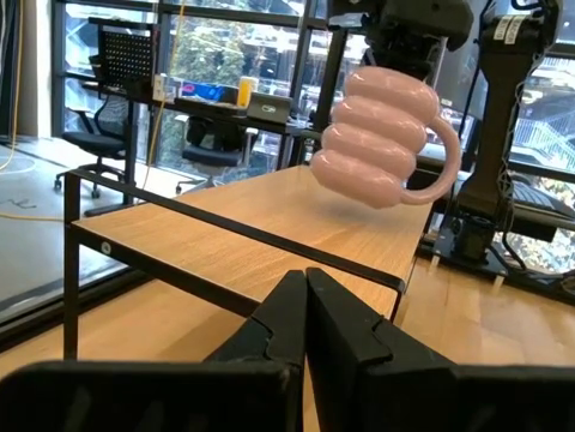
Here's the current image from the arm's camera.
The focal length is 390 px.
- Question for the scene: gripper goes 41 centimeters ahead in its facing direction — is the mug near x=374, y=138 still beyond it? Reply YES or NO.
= NO.
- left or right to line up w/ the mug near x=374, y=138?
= right
